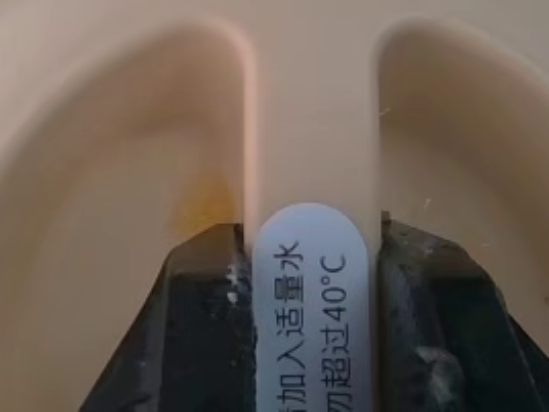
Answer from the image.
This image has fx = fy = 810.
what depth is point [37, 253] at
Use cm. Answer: 10.9
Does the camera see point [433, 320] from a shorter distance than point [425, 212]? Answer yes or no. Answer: yes
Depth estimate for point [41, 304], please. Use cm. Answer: 11.2
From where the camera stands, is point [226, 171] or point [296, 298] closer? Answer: point [296, 298]
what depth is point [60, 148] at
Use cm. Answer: 10.6
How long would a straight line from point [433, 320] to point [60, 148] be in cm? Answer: 5.5
